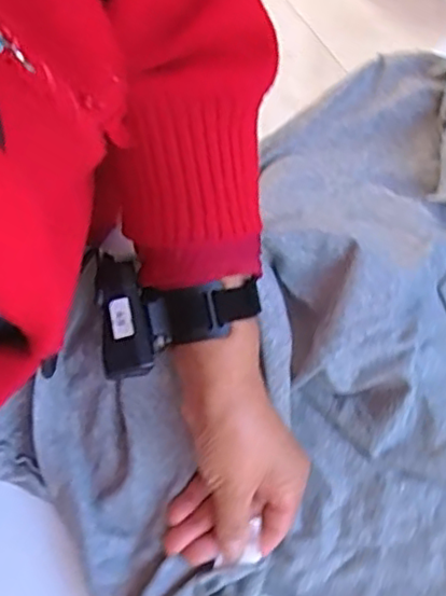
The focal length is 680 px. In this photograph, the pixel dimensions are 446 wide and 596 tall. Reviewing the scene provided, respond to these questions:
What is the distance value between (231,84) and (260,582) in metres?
0.32

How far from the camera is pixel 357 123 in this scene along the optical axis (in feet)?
1.94

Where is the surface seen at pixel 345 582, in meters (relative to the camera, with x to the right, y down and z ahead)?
(0.085, 0.195, 0.459)

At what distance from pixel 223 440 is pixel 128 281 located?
0.12 meters

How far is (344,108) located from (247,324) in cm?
27.6

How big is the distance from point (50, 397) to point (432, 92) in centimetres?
41.3

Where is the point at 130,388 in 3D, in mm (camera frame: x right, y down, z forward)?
(-61, 62, 477)

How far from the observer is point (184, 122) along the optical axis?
383mm

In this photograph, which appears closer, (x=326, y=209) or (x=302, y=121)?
(x=326, y=209)

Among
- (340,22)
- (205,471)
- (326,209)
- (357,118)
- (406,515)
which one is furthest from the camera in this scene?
(340,22)

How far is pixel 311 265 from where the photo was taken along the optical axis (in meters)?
0.48

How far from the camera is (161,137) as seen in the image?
388mm

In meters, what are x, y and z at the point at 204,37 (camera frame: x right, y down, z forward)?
(-0.009, -0.138, 0.361)

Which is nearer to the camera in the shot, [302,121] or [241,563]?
[241,563]

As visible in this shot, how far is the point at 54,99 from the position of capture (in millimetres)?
274

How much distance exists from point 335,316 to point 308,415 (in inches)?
3.38

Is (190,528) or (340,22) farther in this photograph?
(340,22)

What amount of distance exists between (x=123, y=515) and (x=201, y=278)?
18.1 centimetres

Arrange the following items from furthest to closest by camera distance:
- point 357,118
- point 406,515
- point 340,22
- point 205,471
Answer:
1. point 340,22
2. point 357,118
3. point 406,515
4. point 205,471

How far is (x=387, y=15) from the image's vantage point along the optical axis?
1.64 meters

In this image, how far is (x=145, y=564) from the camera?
1.508 ft

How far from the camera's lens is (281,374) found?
18.35 inches

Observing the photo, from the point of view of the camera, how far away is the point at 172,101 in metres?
0.38
